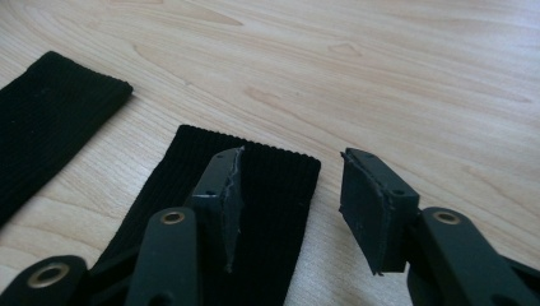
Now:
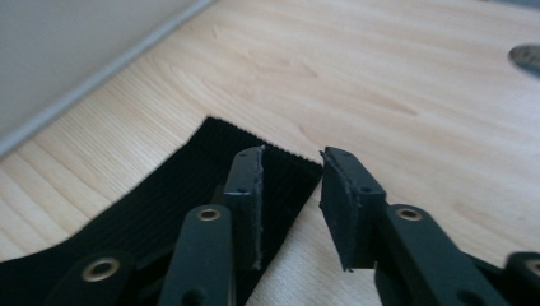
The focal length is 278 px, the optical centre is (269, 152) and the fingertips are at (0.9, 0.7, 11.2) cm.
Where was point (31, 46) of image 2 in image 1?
out of view
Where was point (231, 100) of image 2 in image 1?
[77, 29]
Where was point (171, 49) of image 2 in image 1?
out of view
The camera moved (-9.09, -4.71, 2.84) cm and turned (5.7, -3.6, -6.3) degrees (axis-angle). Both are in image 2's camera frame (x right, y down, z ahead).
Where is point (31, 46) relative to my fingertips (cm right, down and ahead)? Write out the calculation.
Match in image 1: out of view, so can't triangulate
Estimated depth: about 15.8 cm
Right of the camera: about -13.7 cm
Down from the camera: about -6.1 cm
From the fingertips = (right, down, depth) - fingertips = (-13.7, -6.1, 15.8) - (0.9, 0.7, 11.2) = (-14.6, -6.8, 4.6) cm
Would the fingertips close on that exact spot? no
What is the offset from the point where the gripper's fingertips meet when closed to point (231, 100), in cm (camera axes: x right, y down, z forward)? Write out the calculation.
Match in image 1: (77, 29)
Lens distortion: small
Without the rotation = (77, 29) rotated by (-5.7, 3.6, 6.3) degrees = (120, 47)
Disparity in x = 120 - 231 = -111 px
Pixels from centre = 120 - 269 = -149 px
Depth = (focal length * move right - pixels from centre * move ahead) / disparity = (278 * (-9.09) - (-149) * 2.84) / (-111) = (-2527.02 - (-423.16)) / (-111) = -2103.86 / (-111) = 19.0 cm
Right of the camera = (x - centre x) * depth / focal length = (231 - 269) * 19.0 / 278 = -2.6 cm
Down from the camera = (y - centre y) * depth / focal length = (100 - 152) * 19.0 / 278 = -3.6 cm
From the fingertips = (right, down, depth) - fingertips = (-2.6, -3.6, 19.0) - (0.9, 0.7, 11.2) = (-3.5, -4.3, 7.8) cm
Would the fingertips close on that exact spot? no
